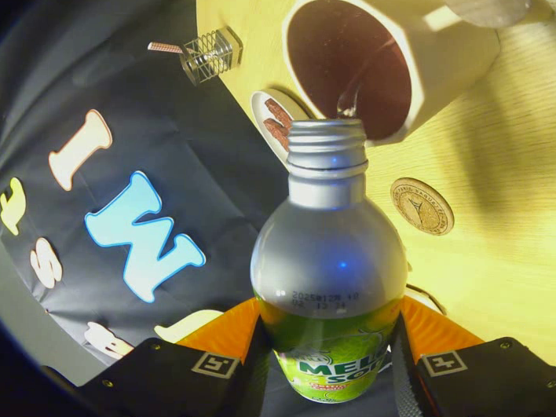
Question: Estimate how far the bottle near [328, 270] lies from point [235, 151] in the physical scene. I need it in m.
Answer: 0.649

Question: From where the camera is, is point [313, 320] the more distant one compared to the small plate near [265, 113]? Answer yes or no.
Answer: No

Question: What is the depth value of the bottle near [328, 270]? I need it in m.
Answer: 0.079

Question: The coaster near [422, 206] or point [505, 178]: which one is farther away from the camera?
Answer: coaster near [422, 206]

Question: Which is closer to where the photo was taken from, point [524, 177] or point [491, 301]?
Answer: point [524, 177]

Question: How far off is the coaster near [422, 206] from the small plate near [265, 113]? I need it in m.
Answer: 0.372

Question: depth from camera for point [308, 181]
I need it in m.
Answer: 0.083

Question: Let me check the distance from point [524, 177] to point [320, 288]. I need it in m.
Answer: 0.204

